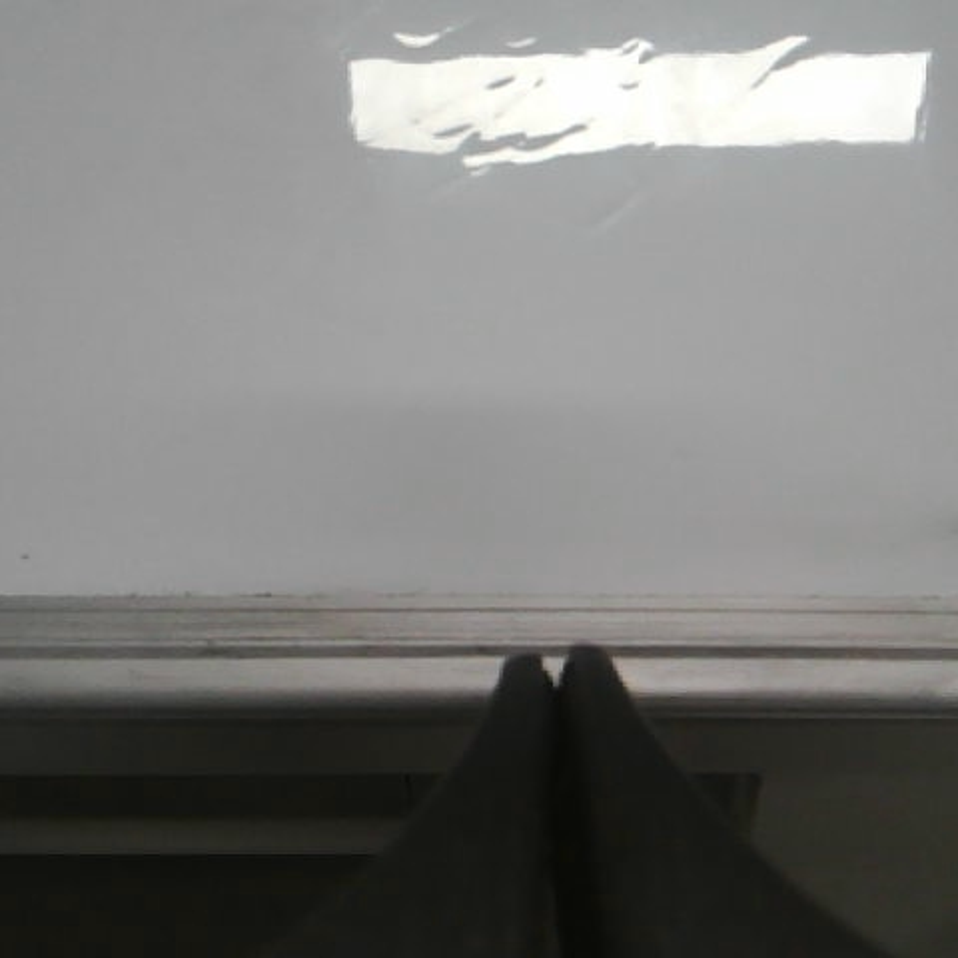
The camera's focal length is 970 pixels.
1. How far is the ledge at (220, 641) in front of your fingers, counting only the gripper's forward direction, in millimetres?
The ledge at (220, 641) is 53 mm ahead.
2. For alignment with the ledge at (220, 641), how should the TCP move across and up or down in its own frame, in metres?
Go 0.061 m to the left and 0.020 m down.
